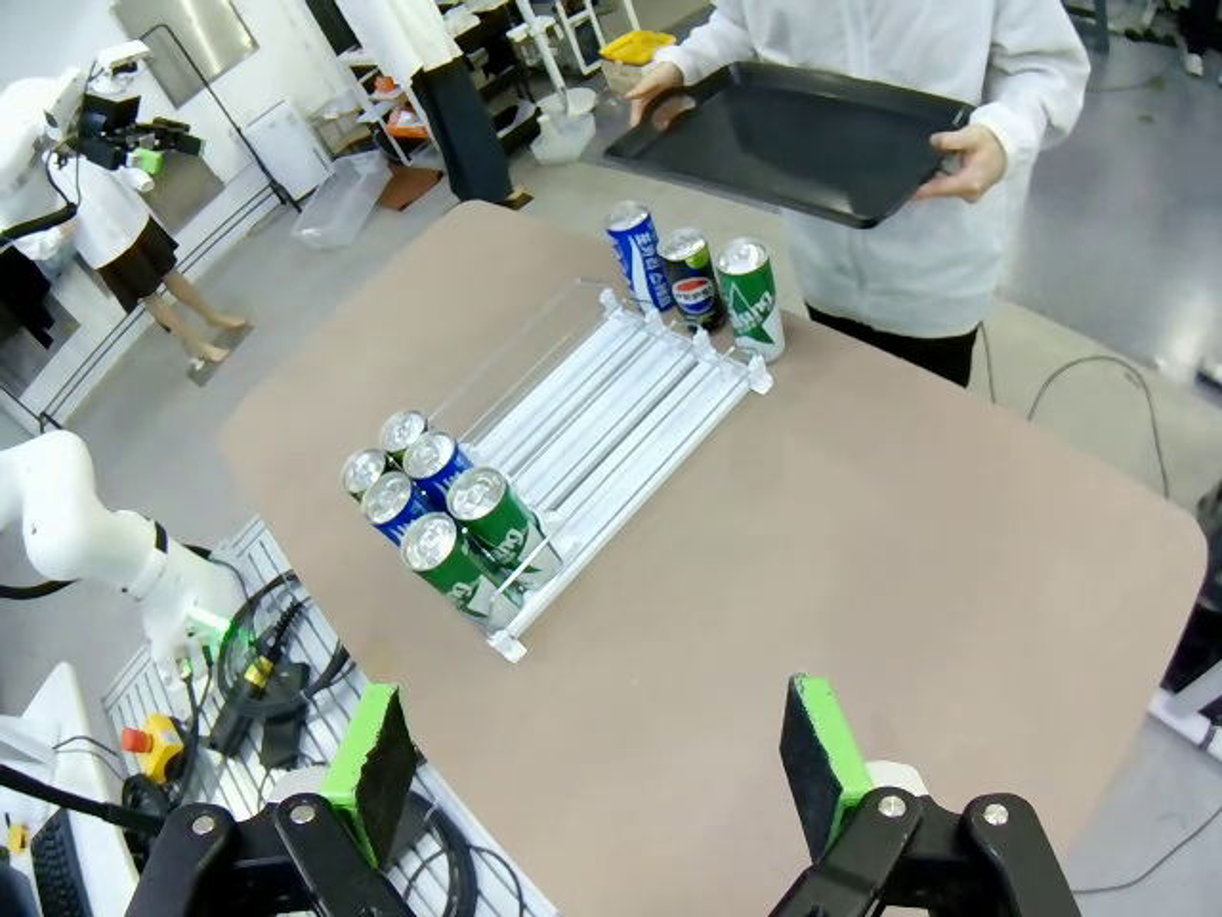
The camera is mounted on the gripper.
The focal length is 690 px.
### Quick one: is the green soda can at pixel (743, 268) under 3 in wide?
Yes.

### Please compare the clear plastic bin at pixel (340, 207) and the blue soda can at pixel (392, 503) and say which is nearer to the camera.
The blue soda can.

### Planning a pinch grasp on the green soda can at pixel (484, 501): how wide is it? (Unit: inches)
1.9 in.

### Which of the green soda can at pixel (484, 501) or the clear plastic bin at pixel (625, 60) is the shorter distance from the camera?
The green soda can.

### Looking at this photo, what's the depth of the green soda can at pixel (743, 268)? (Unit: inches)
24.4 in.

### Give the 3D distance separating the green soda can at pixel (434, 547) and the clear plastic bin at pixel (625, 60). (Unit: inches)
120.9 in.

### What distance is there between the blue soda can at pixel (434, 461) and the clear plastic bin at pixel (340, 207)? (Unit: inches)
115.5 in.

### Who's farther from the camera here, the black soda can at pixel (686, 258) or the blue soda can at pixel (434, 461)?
The black soda can.

